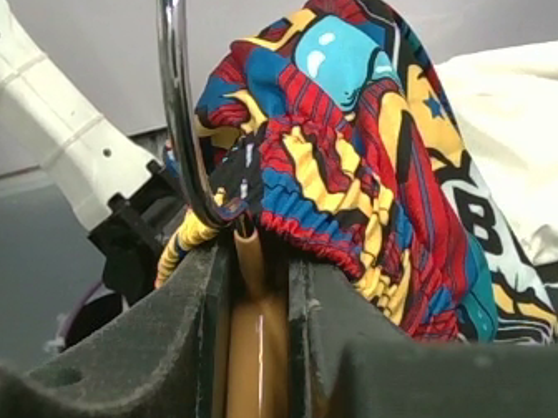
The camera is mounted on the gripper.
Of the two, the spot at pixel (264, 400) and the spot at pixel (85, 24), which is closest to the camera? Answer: The spot at pixel (264, 400), I think.
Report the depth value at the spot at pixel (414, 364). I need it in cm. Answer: Estimated at 3.4 cm.
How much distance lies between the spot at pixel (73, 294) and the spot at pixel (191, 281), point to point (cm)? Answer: approx 63.1 cm
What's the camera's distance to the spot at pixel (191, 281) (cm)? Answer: Roughly 11.0 cm.
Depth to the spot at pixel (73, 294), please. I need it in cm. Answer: Somewhere near 70.9 cm.
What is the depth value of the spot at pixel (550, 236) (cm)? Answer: 62.6 cm from the camera.
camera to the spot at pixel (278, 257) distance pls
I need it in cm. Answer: Its depth is about 13.0 cm.
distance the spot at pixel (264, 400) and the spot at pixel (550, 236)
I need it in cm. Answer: 57.1 cm or so.
